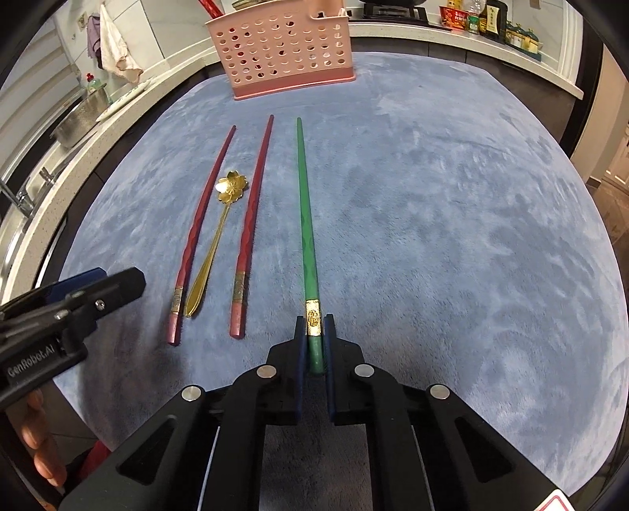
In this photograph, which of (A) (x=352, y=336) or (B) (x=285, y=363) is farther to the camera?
(A) (x=352, y=336)

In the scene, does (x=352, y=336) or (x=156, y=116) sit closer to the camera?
(x=352, y=336)

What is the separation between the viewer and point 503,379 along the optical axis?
3.60 inches

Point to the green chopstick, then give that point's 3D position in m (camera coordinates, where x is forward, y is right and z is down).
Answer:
(304, 219), at (0.159, -0.007, -0.029)

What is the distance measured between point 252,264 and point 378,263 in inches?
3.07

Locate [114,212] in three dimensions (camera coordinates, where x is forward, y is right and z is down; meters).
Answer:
(0.223, -0.252, -0.064)

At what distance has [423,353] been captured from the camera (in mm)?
110

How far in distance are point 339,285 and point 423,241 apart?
0.193 feet

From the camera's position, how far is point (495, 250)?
5.00 inches

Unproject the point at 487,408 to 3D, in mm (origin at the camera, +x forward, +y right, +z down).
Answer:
(87, 89, 75)

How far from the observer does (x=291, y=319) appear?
5.14 inches

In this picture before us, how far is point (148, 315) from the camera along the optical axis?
14.8 cm

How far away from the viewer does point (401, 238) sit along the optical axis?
0.14m

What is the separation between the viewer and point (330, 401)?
2.65 inches

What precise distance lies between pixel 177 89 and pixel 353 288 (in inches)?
27.40

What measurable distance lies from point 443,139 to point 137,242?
0.30 metres

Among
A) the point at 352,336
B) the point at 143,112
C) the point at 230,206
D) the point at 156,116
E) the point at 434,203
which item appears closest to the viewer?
the point at 352,336

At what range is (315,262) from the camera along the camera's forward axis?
5.69 inches

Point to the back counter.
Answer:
(451, 37)
